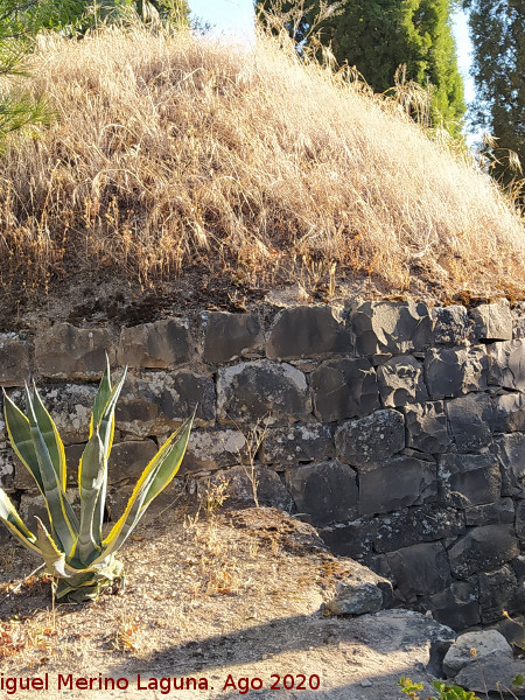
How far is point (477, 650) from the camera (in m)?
3.06
